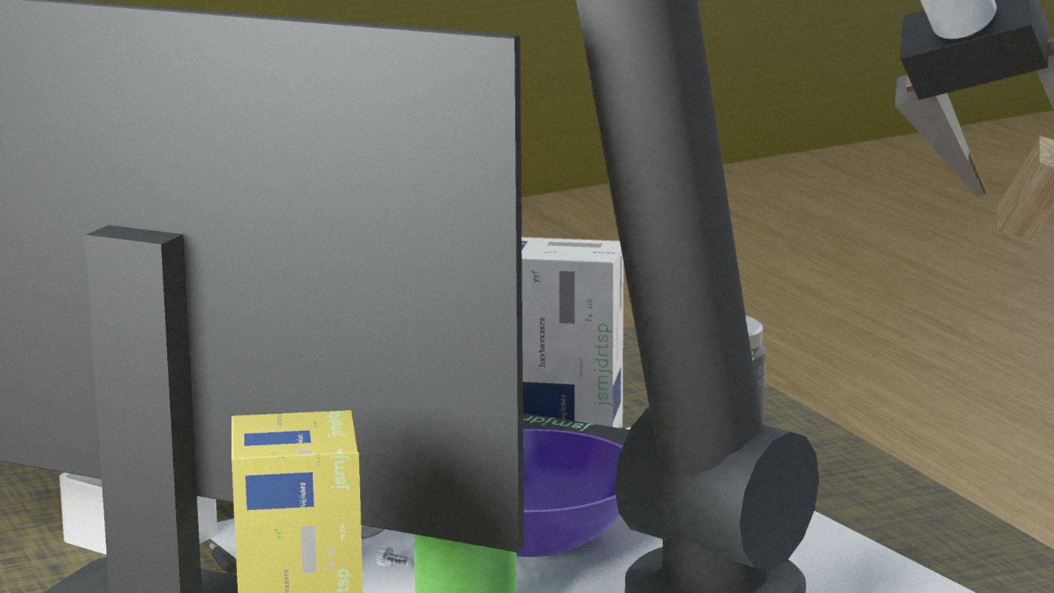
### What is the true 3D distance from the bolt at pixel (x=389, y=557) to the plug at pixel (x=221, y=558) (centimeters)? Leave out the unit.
12

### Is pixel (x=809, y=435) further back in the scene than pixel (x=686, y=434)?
yes

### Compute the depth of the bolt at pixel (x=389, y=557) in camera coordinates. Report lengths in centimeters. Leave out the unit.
162

